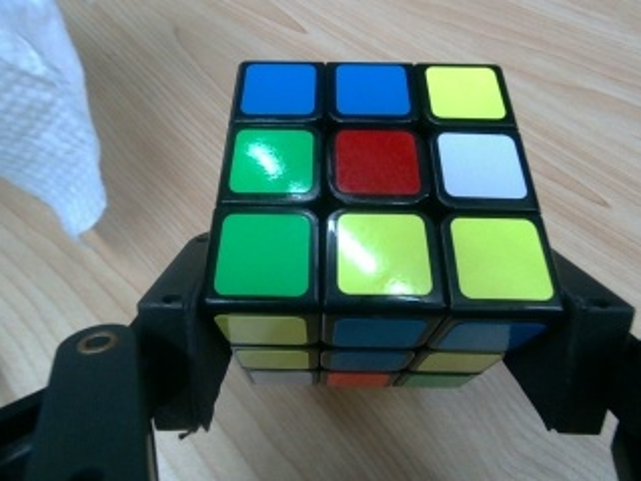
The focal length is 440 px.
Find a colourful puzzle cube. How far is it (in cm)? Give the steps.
Position in the image: (381, 279)
Opposite edges: (213, 224), (541, 224)
Apparent size = 541 − 213 = 328 px
Physical size ≈ 4.9 cm
Depth = focal length × physical size / apparent size = 440 × 4.9 / 328 = 6.6 cm
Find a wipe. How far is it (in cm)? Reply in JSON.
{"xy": [7, 105], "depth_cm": 13.7}
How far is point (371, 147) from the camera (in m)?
0.069
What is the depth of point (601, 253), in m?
0.164
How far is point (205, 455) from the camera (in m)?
0.129
